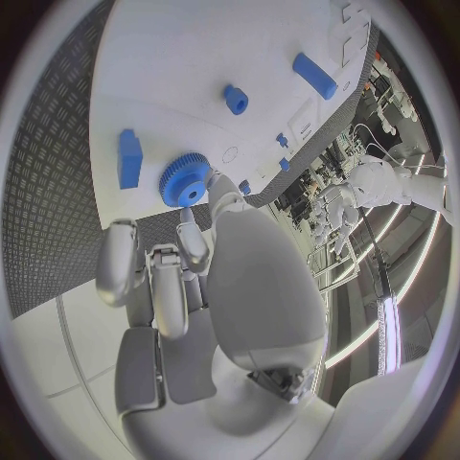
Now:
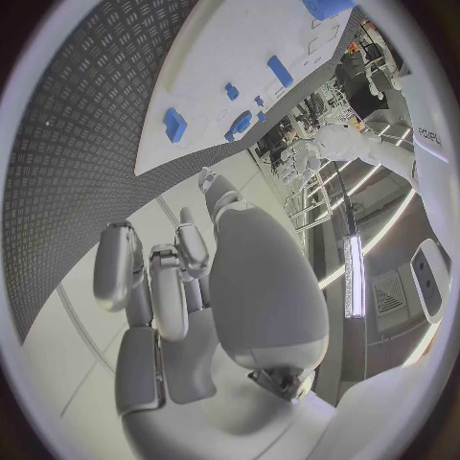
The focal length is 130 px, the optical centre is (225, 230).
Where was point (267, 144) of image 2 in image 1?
[288, 199]
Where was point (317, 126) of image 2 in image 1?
[342, 175]
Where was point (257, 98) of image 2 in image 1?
[279, 136]
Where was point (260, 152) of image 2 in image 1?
[280, 206]
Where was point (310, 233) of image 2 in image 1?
[334, 292]
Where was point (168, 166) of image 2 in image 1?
[161, 219]
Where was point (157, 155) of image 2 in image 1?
[136, 203]
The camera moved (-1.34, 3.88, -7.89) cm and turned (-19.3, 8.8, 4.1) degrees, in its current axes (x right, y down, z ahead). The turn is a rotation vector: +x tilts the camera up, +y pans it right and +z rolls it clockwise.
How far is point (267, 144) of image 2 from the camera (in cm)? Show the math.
Match in image 1: (288, 199)
Lens distortion: too large to triangulate
Estimated depth ≈ 168.3 cm
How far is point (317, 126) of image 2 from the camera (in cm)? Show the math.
Match in image 1: (342, 175)
Lens distortion: too large to triangulate
Estimated depth ≈ 61.0 cm
